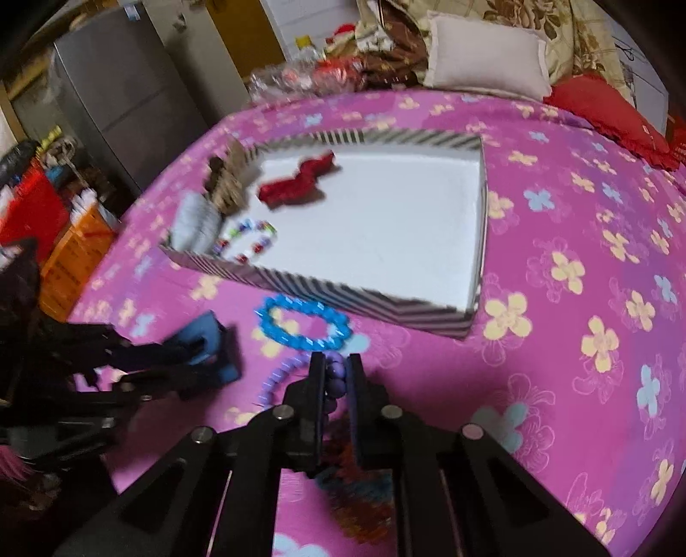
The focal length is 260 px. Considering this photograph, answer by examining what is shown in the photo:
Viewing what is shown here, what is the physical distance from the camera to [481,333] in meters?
0.147

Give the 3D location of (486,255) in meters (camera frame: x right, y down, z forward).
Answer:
(0.122, -0.030, 0.177)

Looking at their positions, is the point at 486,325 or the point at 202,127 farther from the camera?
the point at 202,127

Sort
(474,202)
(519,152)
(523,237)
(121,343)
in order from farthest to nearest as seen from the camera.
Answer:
(519,152), (474,202), (523,237), (121,343)

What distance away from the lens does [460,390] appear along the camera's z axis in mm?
132

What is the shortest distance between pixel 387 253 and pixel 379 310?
0.065m

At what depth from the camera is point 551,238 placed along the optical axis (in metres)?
0.165

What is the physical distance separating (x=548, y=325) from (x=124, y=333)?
0.434 meters

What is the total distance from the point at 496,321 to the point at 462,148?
208 mm

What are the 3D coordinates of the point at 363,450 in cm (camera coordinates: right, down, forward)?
(0.9, 4.5, 6.6)

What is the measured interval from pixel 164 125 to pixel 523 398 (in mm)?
1579

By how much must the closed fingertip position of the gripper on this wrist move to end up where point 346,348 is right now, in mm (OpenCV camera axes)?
(9, 0, 41)

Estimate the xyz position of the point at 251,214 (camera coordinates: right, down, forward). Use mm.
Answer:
(-96, -96, 300)

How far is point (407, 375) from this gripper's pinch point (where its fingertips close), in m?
0.050

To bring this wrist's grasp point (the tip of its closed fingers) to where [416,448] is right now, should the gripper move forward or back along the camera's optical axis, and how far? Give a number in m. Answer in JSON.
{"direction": "back", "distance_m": 0.070}

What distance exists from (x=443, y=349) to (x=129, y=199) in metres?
1.533

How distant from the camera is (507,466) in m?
0.047

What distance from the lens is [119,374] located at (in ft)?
0.727

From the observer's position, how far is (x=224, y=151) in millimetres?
537

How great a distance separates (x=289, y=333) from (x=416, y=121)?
362 millimetres

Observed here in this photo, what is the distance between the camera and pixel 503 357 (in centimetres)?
13.3

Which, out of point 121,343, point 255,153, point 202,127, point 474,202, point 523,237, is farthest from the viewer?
point 202,127

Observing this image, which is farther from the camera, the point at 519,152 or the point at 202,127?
the point at 202,127

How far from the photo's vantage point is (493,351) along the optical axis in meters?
0.138

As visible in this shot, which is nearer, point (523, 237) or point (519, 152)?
point (523, 237)

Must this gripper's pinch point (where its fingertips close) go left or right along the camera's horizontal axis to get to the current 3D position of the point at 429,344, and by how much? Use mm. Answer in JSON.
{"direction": "right", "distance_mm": 61}

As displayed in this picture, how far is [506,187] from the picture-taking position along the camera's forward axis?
21.2cm
